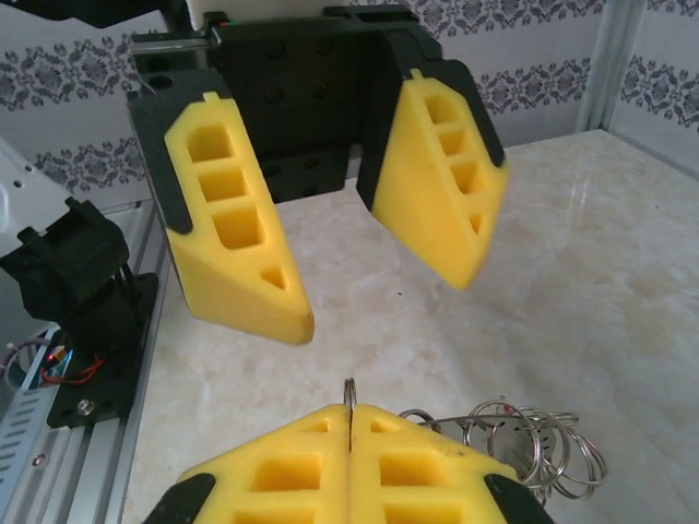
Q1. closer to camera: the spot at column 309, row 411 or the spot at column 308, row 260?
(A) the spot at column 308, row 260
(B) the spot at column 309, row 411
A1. B

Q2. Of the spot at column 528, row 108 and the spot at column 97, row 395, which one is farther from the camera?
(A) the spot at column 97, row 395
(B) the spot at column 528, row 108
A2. B

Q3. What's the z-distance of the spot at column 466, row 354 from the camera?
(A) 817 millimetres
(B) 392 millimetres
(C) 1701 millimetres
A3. B

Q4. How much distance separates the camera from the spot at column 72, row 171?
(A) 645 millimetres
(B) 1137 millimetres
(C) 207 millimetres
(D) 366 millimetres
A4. A

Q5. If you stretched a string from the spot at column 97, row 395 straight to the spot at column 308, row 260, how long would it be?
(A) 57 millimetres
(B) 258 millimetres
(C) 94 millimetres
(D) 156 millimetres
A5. B

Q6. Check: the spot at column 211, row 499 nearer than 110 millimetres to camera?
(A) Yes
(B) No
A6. A

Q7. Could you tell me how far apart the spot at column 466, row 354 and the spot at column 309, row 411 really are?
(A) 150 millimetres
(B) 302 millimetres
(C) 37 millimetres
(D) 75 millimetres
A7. A

